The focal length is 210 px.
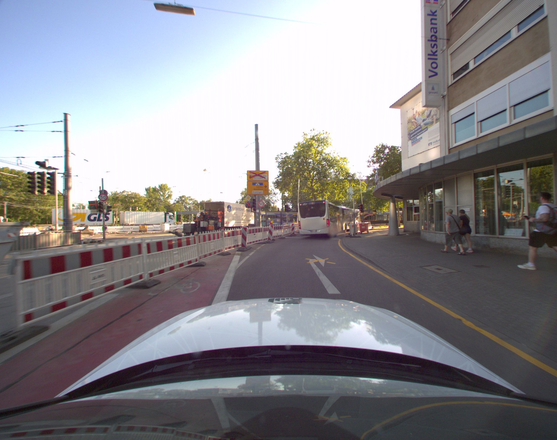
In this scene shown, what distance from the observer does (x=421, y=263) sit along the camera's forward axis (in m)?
6.64

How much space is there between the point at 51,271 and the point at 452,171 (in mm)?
11696

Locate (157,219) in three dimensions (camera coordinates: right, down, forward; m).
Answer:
(-26.80, 0.19, 44.57)

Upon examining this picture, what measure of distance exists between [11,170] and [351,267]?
89.1 metres

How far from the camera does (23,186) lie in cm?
5419

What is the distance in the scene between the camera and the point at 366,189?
64579mm

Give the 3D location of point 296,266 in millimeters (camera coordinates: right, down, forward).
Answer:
(480, 1556, 6889)

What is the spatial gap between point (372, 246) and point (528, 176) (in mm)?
5851

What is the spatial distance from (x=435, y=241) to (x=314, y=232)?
25.4ft

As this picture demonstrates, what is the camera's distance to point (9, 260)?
8.07 metres

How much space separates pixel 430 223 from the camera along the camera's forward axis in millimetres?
10899

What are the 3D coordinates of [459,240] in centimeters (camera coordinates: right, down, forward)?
(637, 76, 750)

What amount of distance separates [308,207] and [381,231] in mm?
10771

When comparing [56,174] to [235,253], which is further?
[56,174]

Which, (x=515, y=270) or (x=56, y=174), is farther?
(x=56, y=174)

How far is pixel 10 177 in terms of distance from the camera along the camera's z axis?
52750mm

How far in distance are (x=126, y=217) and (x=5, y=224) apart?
38.4 m

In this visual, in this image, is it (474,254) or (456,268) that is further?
(474,254)

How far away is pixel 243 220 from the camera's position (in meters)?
24.4

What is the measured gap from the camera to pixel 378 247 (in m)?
10.3

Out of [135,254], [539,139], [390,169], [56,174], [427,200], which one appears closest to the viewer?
[135,254]

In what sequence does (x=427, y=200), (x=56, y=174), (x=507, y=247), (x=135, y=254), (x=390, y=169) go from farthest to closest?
(x=390, y=169) > (x=56, y=174) > (x=427, y=200) > (x=507, y=247) > (x=135, y=254)

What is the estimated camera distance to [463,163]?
7.16 m
